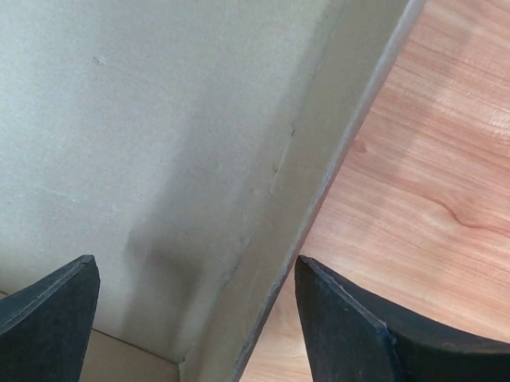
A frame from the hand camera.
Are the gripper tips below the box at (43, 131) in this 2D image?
yes
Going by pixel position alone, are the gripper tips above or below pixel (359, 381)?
above
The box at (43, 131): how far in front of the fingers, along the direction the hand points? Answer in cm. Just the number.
5.8
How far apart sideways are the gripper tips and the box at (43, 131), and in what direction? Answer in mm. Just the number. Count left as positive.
61
